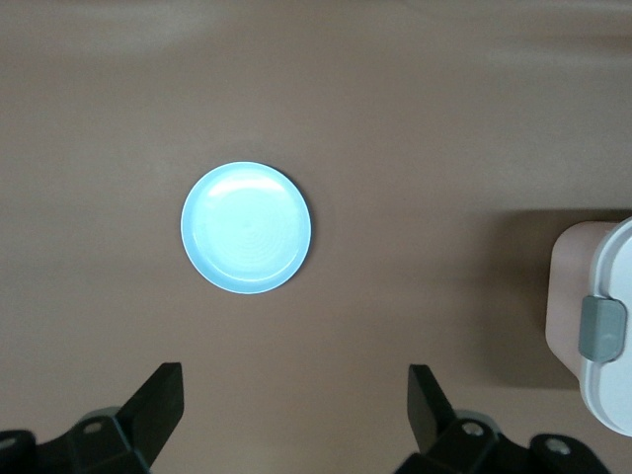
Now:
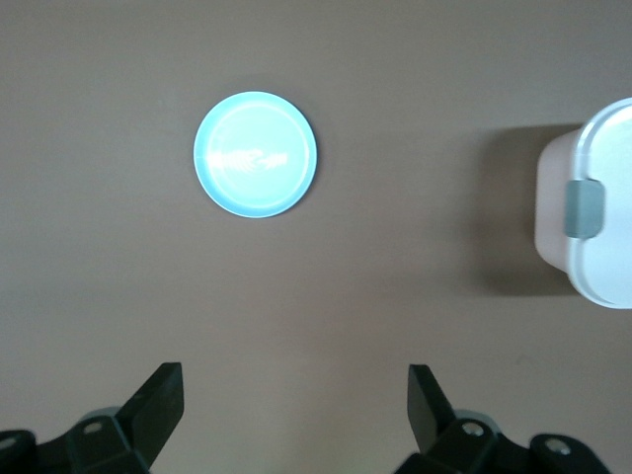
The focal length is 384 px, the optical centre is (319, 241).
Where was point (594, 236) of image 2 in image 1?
[614, 360]
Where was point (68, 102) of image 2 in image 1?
[53, 162]
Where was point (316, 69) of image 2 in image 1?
[314, 139]
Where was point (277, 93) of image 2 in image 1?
[273, 165]
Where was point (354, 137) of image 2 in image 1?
[352, 212]
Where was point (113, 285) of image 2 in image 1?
[94, 352]
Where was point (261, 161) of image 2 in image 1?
[252, 233]
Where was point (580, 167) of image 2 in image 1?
[600, 282]
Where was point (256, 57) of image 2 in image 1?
[250, 124]
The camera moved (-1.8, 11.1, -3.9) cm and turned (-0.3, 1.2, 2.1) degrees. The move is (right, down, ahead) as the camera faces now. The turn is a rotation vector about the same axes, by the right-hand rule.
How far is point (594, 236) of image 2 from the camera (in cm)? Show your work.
In image 1: (614, 360)
Lens distortion: small
Without the rotation = (614, 360) rotated by (0.3, -1.2, -2.1) degrees = (605, 345)
Disparity in y = 345 - 236 = 109 px
Pixels from centre = 345 - 241 = 104 px
Depth = (focal length * move down - pixels from centre * move ahead) / disparity = (384 * 11.1 - 104 * (-3.9)) / 109 = (4262.4 - (-405.6)) / 109 = 4668 / 109 = 42.8 cm
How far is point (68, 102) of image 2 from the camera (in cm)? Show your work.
In image 1: (53, 162)
Lens distortion: small
Without the rotation = (53, 162) rotated by (0.3, -1.2, -2.1) degrees = (38, 169)
Disparity in y = 169 - 102 = 67 px
Pixels from centre = 169 - 241 = -72 px
Depth = (focal length * move down - pixels from centre * move ahead) / disparity = (384 * 11.1 - (-72) * (-3.9)) / 67 = (4262.4 - 280.8) / 67 = 3981.6 / 67 = 59.4 cm
